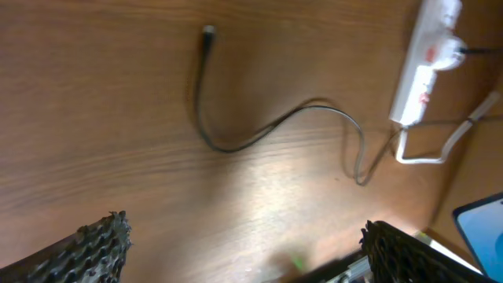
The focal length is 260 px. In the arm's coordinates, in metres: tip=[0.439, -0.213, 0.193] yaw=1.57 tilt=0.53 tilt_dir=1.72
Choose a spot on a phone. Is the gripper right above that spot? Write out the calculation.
Phone: pixel (479, 215)
Spot straight below the gripper: (151, 109)
Gap right in the picture ≈ 0.219 m
Gap up in the picture ≈ -0.069 m
Picture right, in the arm's axes = (cos(yaw), sin(yaw)) = (cos(1.57), sin(1.57)) = (0.001, 1.000)
Picture up, in the arm's axes = (-sin(yaw), cos(yaw)) = (-1.000, 0.001)
Move = gap right * picture right + gap up * picture up = 0.219 * (0.001, 1.000) + (-0.069) * (-1.000, 0.001) = (0.069, 0.219) m
Target = tip + move = (0.439, -0.213) + (0.069, 0.219) = (0.508, 0.006) m
Distance to move = sqrt(0.069^2 + 0.219^2) = 0.230 m
Lined up (within 0.02 m)? 0.230 >= 0.02, so no
